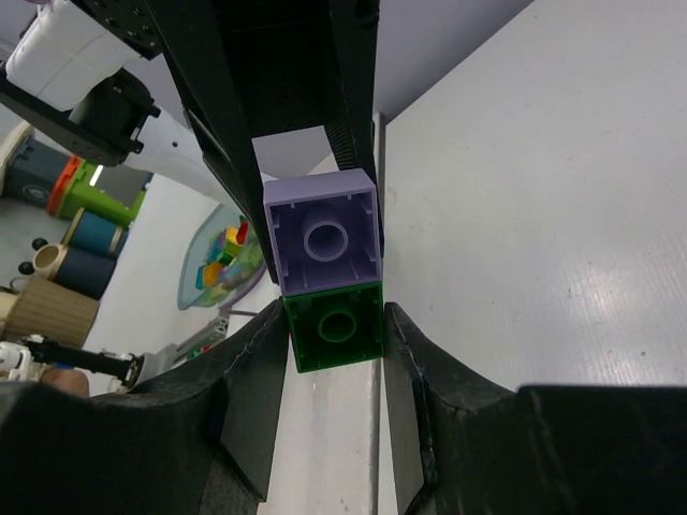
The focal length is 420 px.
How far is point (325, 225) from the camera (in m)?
0.13
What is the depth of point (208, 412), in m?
0.07
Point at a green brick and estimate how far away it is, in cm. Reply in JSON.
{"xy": [335, 324], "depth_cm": 13.9}
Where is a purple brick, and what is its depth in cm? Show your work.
Location: (323, 222)
Endpoints: (316, 175), (333, 288)
Span in pixels = √((333 - 316)² + (288 - 175)²) = 114 px
Real span ≈ 3.4 cm
Distance = focal length · real span / span in pixels = 420 · 3.4 / 114 = 12.5 cm
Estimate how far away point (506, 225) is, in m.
0.45
